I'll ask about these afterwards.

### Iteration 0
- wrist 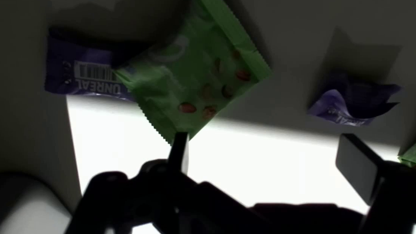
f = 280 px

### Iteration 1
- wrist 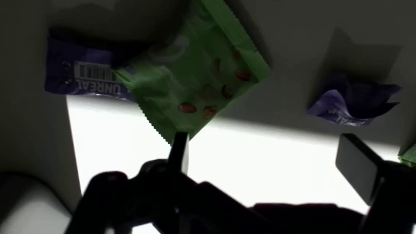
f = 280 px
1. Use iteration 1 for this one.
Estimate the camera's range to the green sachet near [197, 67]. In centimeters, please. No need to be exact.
20 cm.
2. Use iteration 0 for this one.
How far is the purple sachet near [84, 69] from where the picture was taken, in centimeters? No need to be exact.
20 cm.
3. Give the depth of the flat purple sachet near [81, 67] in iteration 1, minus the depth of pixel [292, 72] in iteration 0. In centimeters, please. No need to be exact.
-3 cm.
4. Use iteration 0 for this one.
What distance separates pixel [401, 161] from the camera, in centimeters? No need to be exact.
28 cm.
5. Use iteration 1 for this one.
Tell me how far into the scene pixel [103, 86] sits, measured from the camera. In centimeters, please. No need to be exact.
21 cm.
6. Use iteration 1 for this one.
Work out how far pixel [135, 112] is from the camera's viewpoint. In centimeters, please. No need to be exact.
24 cm.
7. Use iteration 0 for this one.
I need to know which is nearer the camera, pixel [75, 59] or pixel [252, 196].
Pixel [75, 59].
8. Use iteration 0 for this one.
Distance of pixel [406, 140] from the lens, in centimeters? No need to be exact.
28 cm.
